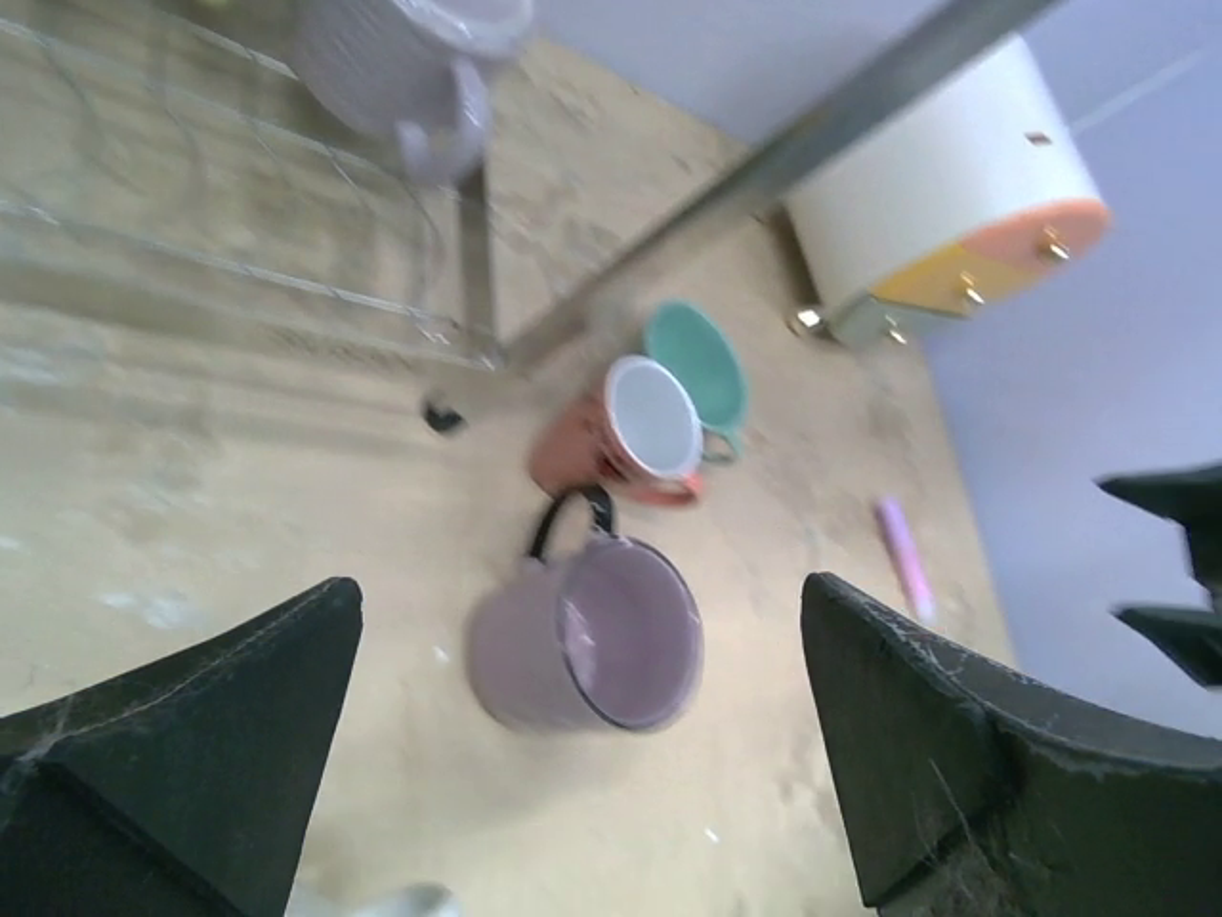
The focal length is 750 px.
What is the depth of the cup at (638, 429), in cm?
42.1
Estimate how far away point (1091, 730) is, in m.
0.071
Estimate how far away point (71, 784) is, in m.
0.069
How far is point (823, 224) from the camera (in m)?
0.659
